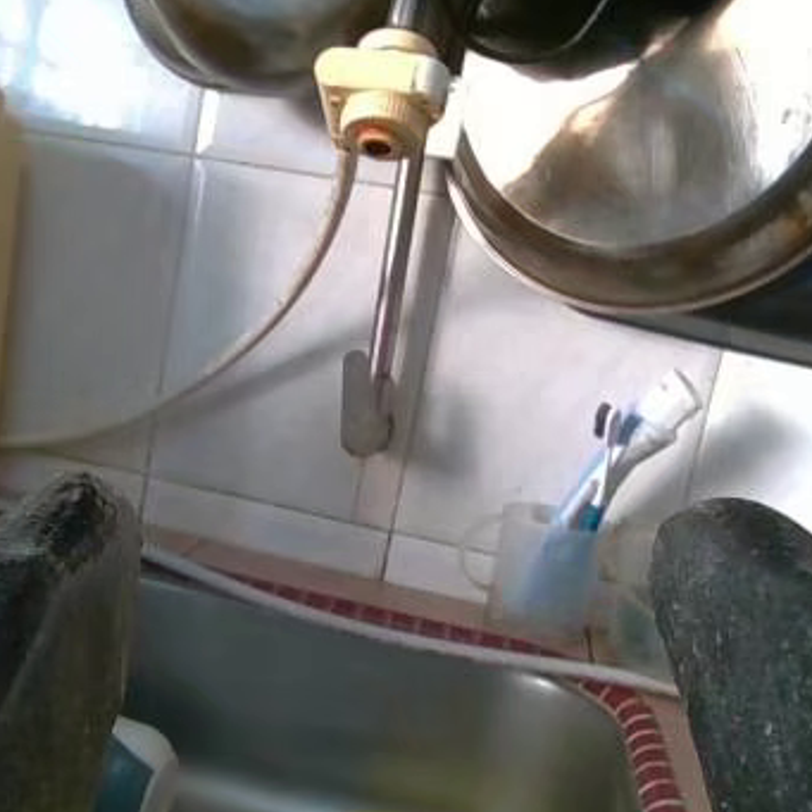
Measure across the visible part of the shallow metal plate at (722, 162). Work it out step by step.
Actual size ~ 15.2 cm
Opposite edges: (664, 30), (773, 274)
Size in the image = sqrt((773 - 664)**2 + (274 - 30)**2) = 267 px
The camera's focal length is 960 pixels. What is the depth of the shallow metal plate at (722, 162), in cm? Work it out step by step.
Distance from the camera = focal length * actual size / size in the image = 960 * 15.2 / 267 = 54.7 cm
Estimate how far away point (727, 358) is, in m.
0.632
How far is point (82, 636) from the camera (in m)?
0.079
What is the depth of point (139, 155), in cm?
70.0
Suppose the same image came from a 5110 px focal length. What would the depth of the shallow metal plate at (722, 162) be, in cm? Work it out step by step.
Distance from the camera = focal length * actual size / size in the image = 5110 * 15.2 / 267 = 290.9 cm
